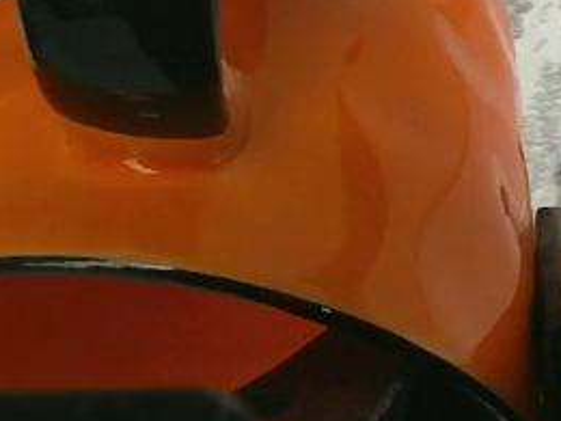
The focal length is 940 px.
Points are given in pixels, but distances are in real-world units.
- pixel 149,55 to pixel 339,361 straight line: 3 centimeters.
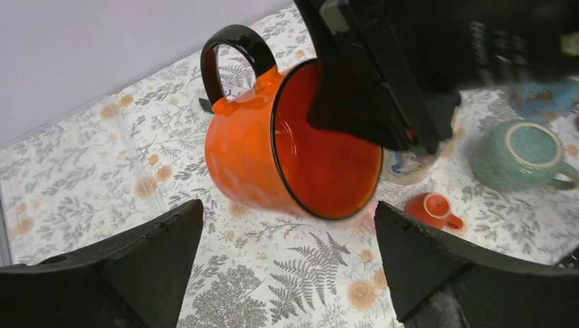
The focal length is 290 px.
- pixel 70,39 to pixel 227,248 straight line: 45 centimeters.
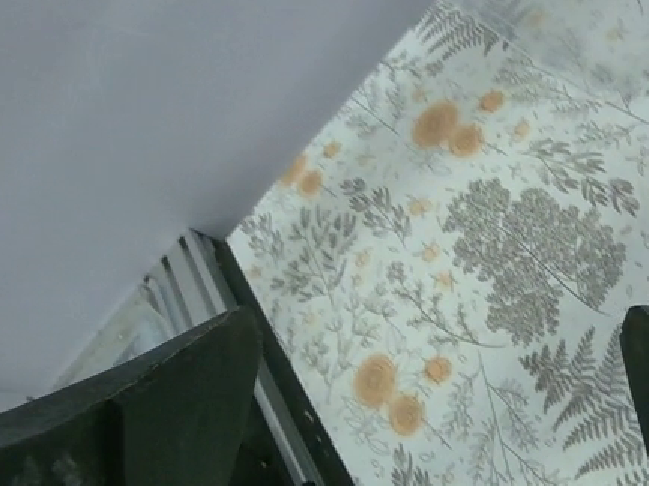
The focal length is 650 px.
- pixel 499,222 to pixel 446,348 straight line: 10 centimeters.
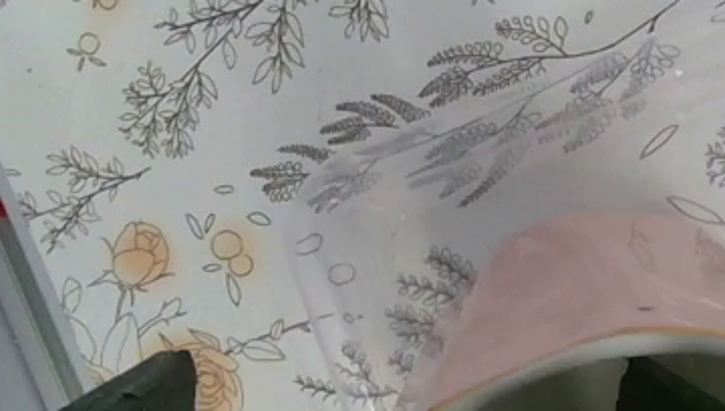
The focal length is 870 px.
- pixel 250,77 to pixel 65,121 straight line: 5 centimeters.
